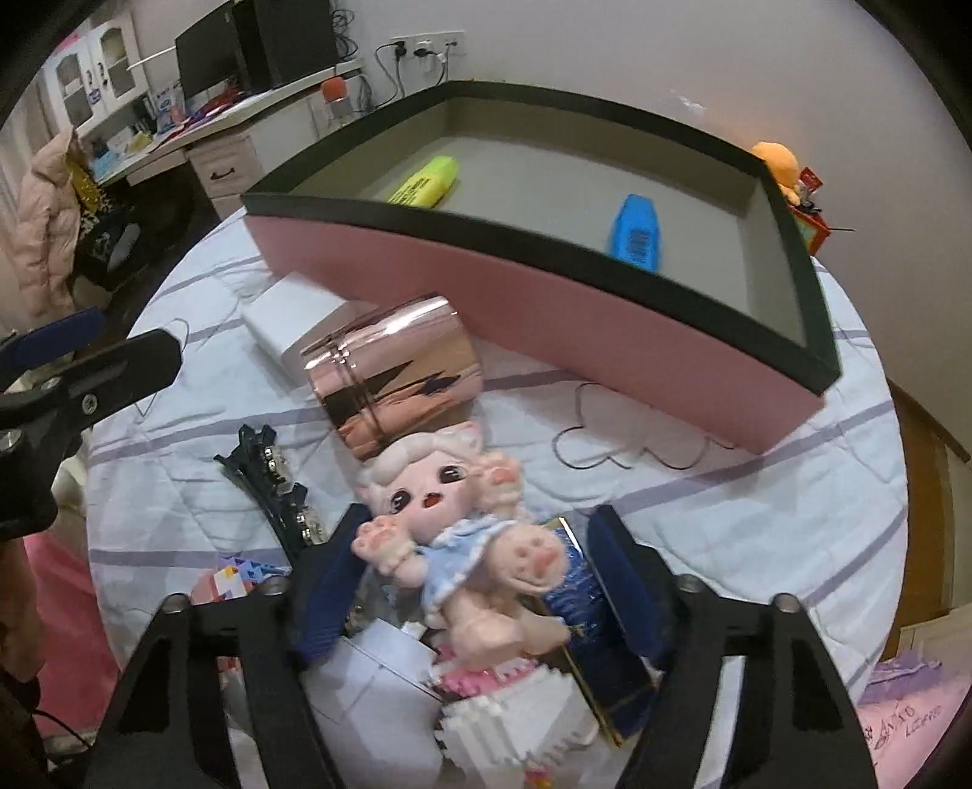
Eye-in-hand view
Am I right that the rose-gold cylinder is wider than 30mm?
Yes
